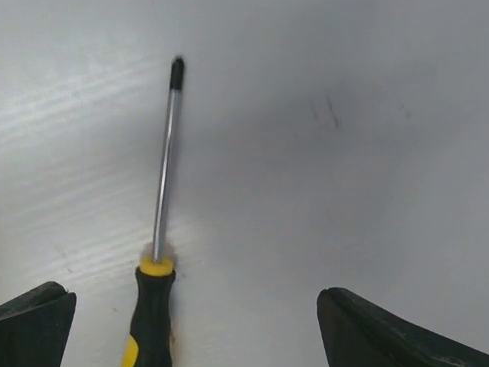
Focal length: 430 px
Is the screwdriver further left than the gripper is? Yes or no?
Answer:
yes
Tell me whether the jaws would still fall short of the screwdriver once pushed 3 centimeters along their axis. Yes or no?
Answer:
no
